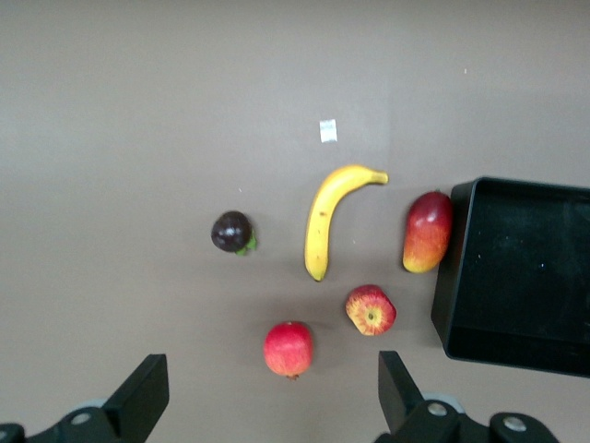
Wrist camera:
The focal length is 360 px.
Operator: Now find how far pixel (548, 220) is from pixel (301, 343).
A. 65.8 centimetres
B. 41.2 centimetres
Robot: B
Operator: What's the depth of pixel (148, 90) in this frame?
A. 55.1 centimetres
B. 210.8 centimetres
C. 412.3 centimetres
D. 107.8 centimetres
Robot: A
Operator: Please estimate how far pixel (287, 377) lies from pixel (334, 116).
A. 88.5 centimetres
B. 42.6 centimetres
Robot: B
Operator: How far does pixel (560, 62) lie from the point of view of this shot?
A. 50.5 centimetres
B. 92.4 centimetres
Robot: A
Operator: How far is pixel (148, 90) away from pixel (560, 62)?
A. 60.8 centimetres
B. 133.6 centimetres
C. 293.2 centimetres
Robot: A
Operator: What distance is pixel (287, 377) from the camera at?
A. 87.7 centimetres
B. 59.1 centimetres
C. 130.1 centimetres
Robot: B
